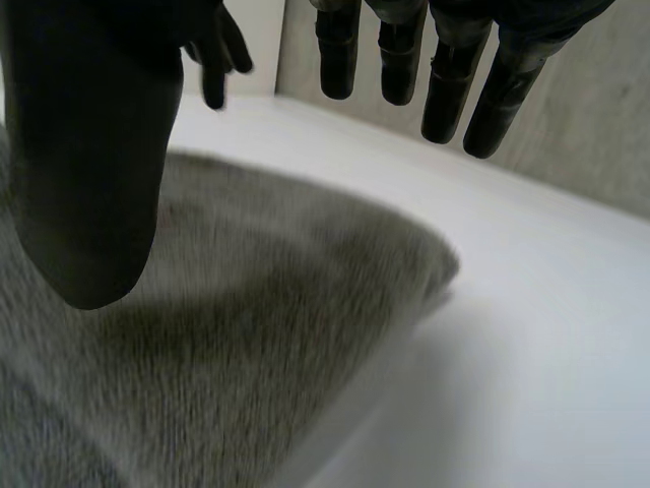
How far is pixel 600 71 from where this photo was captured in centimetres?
54.3

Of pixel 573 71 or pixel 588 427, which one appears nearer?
pixel 588 427

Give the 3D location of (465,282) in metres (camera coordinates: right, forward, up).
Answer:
(0.110, 0.306, -0.032)

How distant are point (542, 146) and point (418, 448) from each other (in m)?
0.585

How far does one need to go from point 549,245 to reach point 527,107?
310 millimetres

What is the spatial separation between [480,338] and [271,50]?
83.0 centimetres

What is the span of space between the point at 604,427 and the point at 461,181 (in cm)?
39.8

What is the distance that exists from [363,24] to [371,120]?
179 mm

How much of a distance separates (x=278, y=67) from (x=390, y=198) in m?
0.635

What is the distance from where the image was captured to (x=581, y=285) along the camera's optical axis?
1.114ft

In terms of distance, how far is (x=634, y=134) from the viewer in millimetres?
536

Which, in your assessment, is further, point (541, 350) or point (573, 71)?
point (573, 71)

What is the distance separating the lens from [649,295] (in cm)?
34.5

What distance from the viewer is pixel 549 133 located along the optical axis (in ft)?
1.975

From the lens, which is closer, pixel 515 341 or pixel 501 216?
pixel 515 341

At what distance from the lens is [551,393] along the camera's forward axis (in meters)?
0.214

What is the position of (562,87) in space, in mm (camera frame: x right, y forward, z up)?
(350, 577, 222)

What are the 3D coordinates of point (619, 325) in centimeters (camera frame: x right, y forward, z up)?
(22.0, 29.2, -6.3)

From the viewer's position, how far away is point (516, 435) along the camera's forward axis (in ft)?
0.600

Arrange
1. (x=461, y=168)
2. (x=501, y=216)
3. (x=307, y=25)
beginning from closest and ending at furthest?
(x=501, y=216)
(x=461, y=168)
(x=307, y=25)

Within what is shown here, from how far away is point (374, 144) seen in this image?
0.650m

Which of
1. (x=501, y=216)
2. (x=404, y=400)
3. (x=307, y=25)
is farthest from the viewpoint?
(x=307, y=25)

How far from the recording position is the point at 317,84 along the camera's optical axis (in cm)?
87.6
